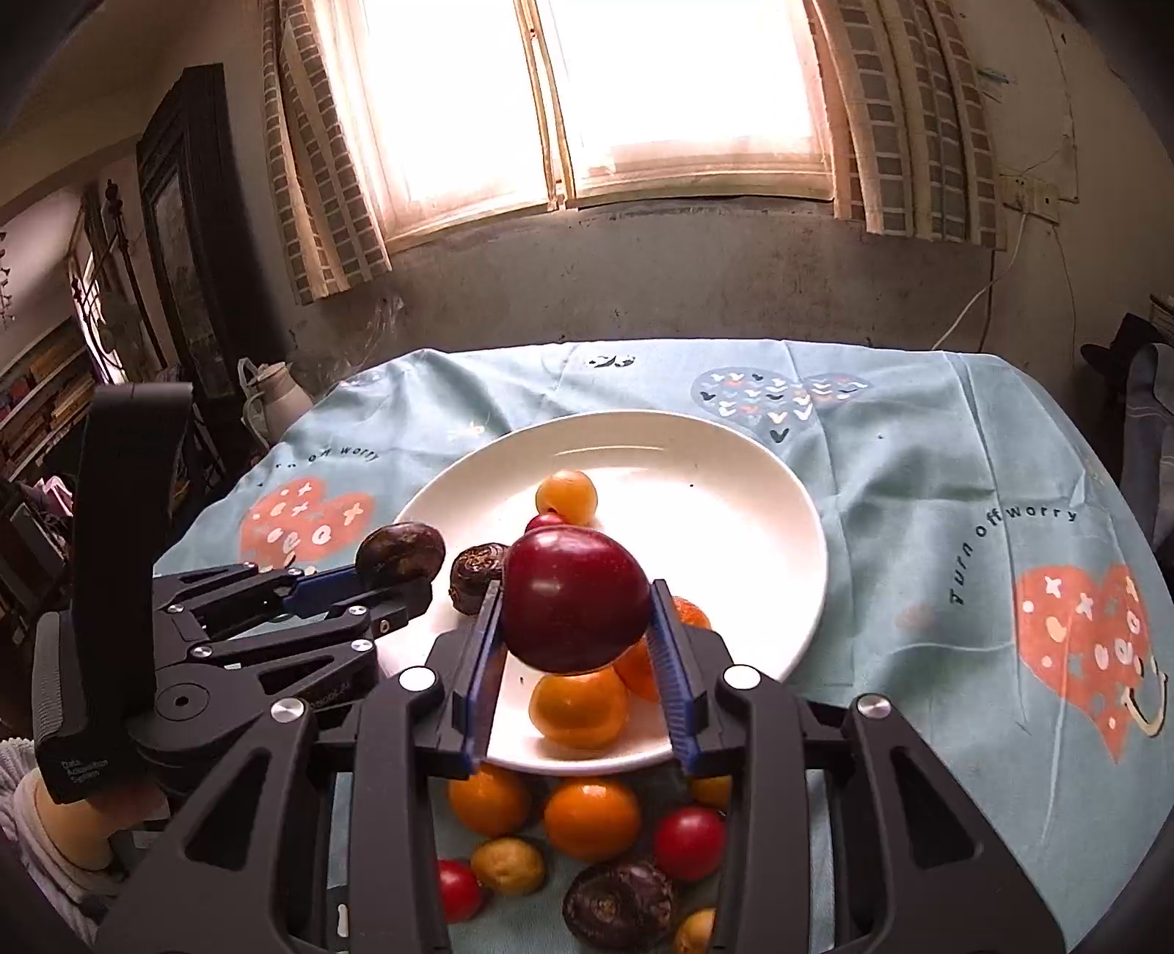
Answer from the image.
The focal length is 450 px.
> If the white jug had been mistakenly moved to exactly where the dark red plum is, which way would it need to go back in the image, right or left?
left
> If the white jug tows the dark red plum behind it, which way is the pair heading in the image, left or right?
left
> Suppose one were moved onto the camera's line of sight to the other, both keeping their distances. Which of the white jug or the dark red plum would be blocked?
the white jug
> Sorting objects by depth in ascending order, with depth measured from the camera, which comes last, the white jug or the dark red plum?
the white jug
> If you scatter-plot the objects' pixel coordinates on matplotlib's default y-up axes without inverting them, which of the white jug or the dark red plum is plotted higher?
the dark red plum
